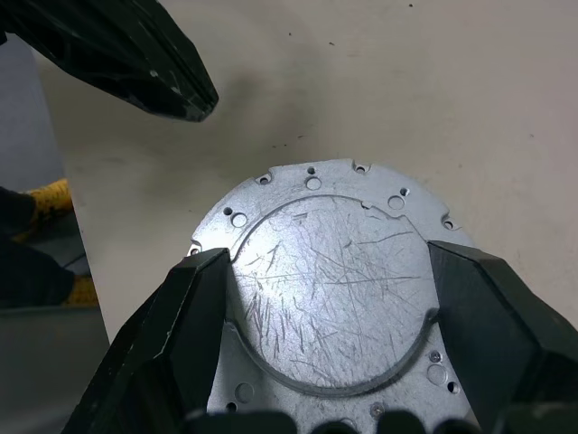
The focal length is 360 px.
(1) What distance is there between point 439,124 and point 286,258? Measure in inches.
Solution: Just about 4.3 in.
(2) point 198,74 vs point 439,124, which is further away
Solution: I'd go with point 439,124.
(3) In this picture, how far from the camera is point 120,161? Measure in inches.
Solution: Roughly 6.0 in from the viewpoint.
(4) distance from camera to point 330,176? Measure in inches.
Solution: Roughly 4.4 in.
